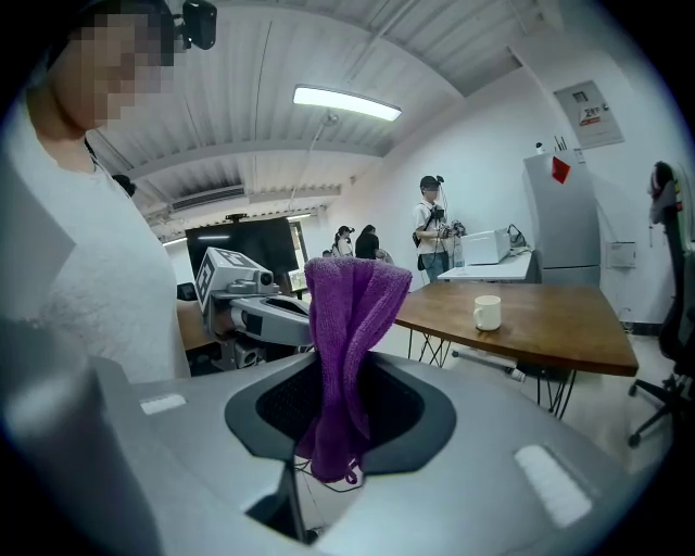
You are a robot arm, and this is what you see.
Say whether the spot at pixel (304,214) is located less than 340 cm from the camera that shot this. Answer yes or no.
No
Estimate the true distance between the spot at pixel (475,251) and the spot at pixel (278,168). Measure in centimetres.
347 cm
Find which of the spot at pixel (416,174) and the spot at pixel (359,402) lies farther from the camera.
The spot at pixel (416,174)
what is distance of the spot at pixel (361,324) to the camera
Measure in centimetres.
10 cm
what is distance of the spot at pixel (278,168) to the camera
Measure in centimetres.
279 cm
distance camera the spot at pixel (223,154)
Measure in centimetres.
166 cm
